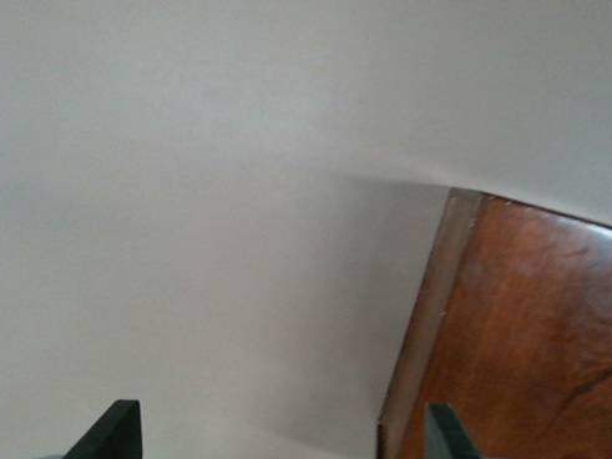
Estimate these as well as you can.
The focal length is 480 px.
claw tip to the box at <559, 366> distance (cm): 34.6
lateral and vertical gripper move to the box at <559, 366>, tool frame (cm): 22.6 right, 6.7 down
